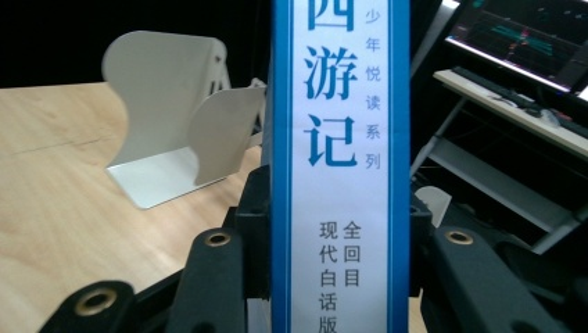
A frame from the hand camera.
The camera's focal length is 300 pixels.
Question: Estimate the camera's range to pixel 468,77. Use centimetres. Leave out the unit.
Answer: 147.8

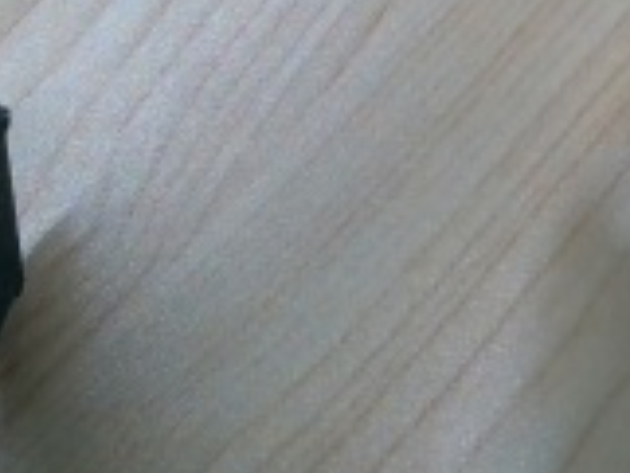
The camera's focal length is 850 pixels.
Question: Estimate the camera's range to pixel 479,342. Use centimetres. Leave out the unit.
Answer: 10.1

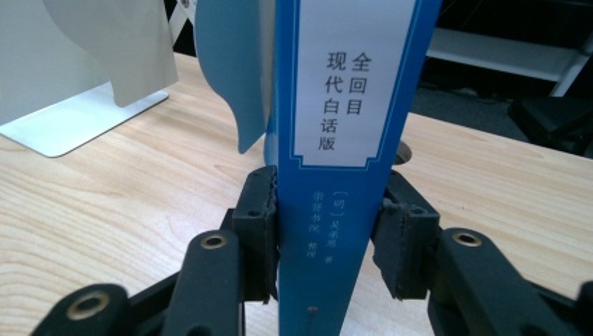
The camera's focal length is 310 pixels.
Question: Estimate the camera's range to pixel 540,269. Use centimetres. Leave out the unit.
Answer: 19.7

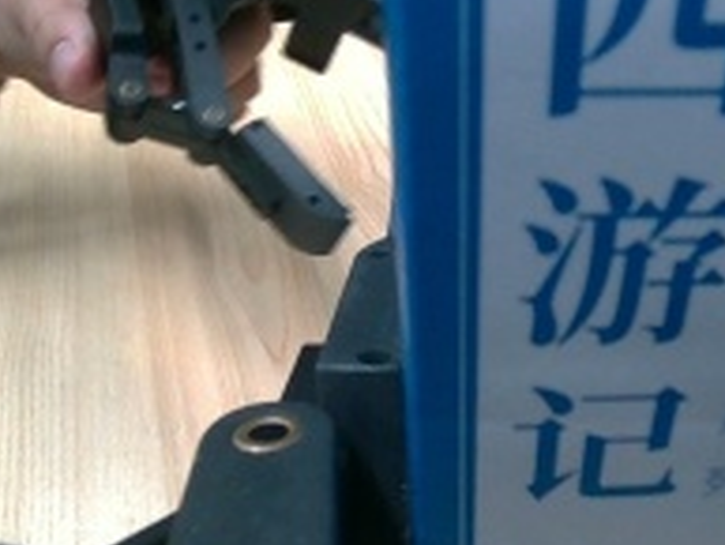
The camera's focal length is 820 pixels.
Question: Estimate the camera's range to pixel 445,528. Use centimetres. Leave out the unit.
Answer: 6.9

